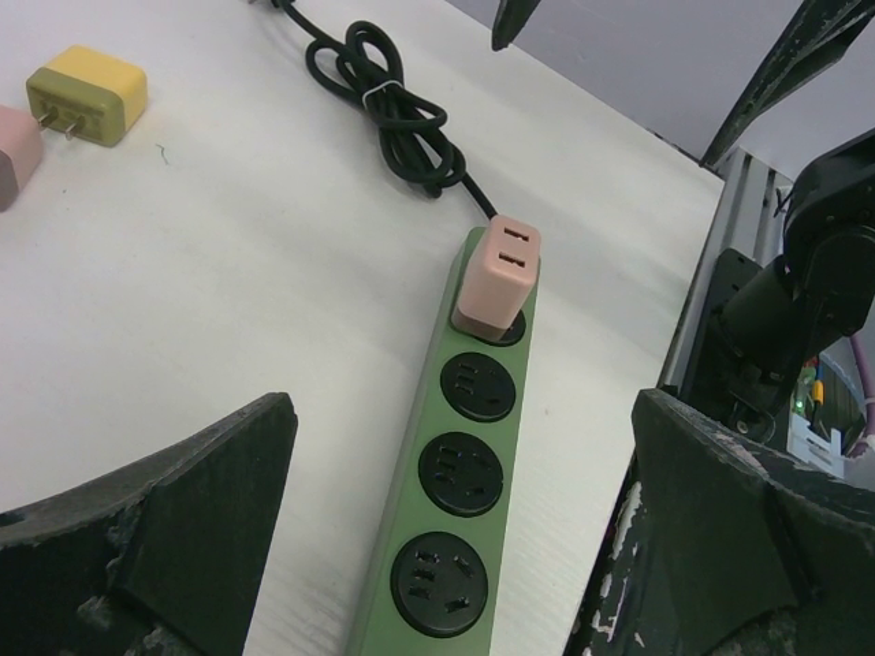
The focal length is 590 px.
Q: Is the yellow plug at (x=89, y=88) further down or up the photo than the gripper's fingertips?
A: Up
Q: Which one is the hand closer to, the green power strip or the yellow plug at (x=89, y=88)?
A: The green power strip
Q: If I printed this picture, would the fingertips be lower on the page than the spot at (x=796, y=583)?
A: No
